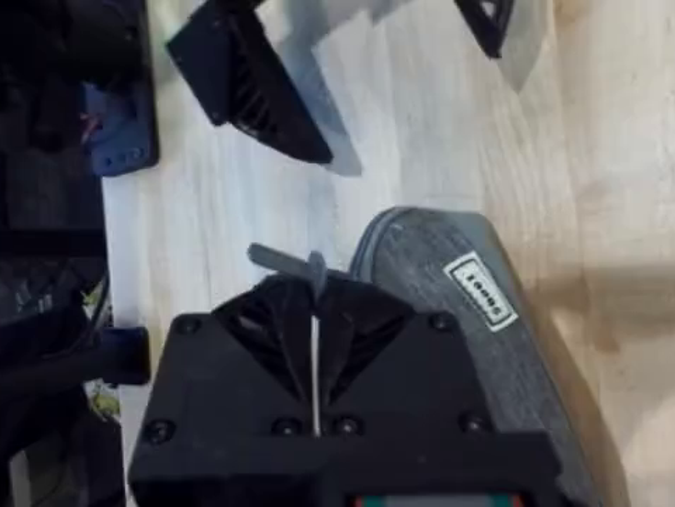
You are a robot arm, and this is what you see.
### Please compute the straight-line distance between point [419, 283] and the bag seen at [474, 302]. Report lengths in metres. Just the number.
0.03

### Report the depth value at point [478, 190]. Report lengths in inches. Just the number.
11

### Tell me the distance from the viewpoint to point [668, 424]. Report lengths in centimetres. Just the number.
25

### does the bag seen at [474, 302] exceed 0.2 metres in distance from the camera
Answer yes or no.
yes

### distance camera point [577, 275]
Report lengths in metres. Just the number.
0.27

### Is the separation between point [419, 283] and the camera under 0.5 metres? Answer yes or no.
yes

